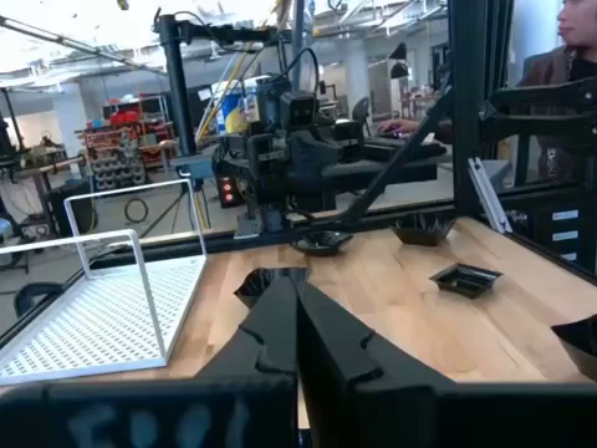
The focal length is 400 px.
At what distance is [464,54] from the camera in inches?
24.87

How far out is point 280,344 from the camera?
0.07 meters

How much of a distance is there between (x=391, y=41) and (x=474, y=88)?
9.021 ft

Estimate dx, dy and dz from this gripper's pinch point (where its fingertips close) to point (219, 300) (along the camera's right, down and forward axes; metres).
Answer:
(-0.086, 0.063, 0.321)

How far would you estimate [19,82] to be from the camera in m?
3.42

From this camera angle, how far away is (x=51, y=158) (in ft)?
11.27

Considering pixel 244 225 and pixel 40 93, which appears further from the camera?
pixel 40 93

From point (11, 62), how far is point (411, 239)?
4.18 m

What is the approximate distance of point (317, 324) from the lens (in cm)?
8.0

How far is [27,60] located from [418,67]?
3311 millimetres

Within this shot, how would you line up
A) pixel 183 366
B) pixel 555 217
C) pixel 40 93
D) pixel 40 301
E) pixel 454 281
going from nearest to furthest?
pixel 183 366 < pixel 454 281 < pixel 40 301 < pixel 555 217 < pixel 40 93

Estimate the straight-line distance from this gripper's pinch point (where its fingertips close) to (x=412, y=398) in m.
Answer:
0.07

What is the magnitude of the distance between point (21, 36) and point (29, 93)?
0.48m

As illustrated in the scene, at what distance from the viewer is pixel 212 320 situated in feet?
1.30

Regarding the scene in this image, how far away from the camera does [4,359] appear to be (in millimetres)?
390

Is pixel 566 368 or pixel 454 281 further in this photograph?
pixel 454 281

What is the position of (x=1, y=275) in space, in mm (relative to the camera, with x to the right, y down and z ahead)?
(-2040, 355, 2573)

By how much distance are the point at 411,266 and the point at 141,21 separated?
3708 mm

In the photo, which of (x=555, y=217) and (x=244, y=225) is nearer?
(x=244, y=225)

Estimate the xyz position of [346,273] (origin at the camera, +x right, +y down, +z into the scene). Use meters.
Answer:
(0.051, 0.053, 0.443)

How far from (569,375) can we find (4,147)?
4.20 meters

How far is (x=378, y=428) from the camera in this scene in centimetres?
5.0

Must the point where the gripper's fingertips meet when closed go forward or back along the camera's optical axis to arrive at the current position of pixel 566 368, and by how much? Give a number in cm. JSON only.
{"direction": "forward", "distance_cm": 17.8}

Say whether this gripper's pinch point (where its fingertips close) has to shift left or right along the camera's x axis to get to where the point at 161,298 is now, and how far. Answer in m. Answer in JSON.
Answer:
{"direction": "left", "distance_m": 0.160}

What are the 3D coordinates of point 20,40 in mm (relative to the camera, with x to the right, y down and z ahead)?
(-2433, -1609, 3300)

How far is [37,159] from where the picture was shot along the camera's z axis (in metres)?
3.40

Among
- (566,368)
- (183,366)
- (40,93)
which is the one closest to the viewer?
(566,368)
